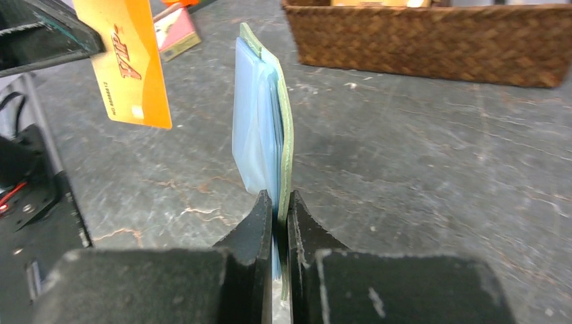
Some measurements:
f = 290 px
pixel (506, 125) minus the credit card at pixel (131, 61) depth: 6.3 cm.
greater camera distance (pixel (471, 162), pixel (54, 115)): Pixel (54, 115).
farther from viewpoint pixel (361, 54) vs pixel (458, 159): Pixel (361, 54).
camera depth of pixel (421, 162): 25.5 cm.
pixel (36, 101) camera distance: 52.9 cm.
